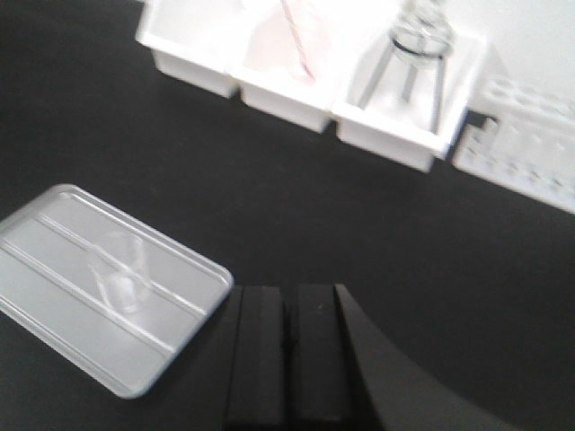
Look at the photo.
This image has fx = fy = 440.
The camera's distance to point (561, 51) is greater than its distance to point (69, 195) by 12.7 centimetres.
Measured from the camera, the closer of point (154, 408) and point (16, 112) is point (154, 408).
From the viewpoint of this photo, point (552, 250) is 52.3 centimetres away.
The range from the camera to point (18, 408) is 35.1 centimetres.
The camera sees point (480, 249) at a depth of 51.3 centimetres.
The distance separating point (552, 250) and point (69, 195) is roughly 55.6 centimetres.
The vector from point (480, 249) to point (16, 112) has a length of 63.3 centimetres.
